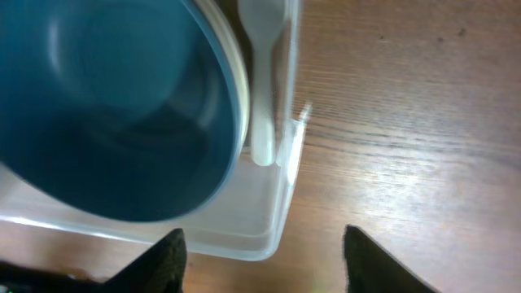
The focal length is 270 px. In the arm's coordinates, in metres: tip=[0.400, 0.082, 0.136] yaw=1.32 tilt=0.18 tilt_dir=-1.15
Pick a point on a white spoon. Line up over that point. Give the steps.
White spoon: pixel (261, 12)
Where the gripper would land: (283, 99)
Error right in the image ≈ -0.017 m
Error up in the image ≈ 0.065 m
Image right, in the arm's axes = (cos(yaw), sin(yaw)) = (cos(1.32), sin(1.32)) = (0.248, 0.969)
Image up, in the arm's axes = (-sin(yaw), cos(yaw)) = (-0.969, 0.248)
Move = error right × image right + error up × image up = -0.017 × (0.248, 0.969) + 0.065 × (-0.969, 0.248) = (-0.067, 0.000) m
Target = tip + move = (0.400, 0.082) + (-0.067, 0.000) = (0.333, 0.082) m
Distance to move = √((-0.067)² + 0.000²) = 0.067 m
Lined up already (within 0.02 m)? 0.067 ≥ 0.02, so no
